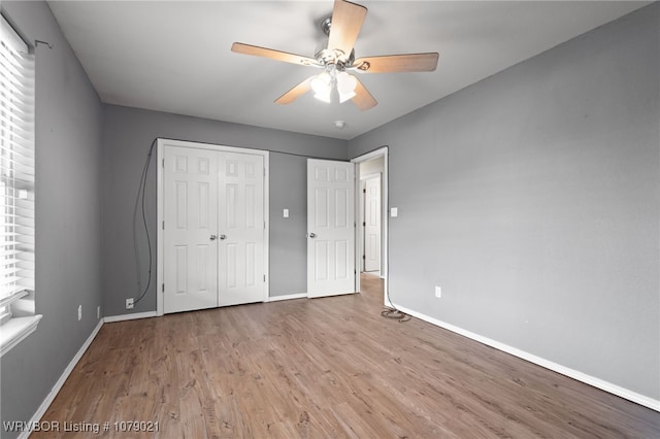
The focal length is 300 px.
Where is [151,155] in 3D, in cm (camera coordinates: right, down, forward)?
(-216, -78, 363)

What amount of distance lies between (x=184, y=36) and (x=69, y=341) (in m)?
2.43

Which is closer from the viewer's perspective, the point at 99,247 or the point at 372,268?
the point at 99,247

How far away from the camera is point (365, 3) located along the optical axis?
6.12ft

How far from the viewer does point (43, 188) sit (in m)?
1.82

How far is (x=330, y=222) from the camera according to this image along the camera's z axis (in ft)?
15.3

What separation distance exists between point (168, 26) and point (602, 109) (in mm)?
3097

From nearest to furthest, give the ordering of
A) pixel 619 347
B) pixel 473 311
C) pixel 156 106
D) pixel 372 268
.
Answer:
pixel 619 347, pixel 473 311, pixel 156 106, pixel 372 268

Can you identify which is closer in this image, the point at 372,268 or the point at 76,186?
the point at 76,186

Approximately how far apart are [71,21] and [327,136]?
10.6 feet

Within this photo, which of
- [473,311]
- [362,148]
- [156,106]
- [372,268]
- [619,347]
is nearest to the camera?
[619,347]

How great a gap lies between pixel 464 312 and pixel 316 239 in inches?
89.6

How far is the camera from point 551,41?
7.47ft

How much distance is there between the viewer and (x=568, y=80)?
228 centimetres

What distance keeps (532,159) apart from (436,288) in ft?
5.24

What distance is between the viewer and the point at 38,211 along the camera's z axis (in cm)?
175

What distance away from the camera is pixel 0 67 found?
145 cm

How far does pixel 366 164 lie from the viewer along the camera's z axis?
21.5 feet

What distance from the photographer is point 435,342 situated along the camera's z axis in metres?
2.85

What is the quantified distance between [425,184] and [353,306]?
1.86 metres

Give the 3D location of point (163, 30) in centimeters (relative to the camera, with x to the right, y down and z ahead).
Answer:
(-119, -135, 215)

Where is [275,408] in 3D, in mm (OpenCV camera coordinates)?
(-334, 1167, 1853)

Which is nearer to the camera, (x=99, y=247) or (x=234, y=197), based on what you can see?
(x=99, y=247)
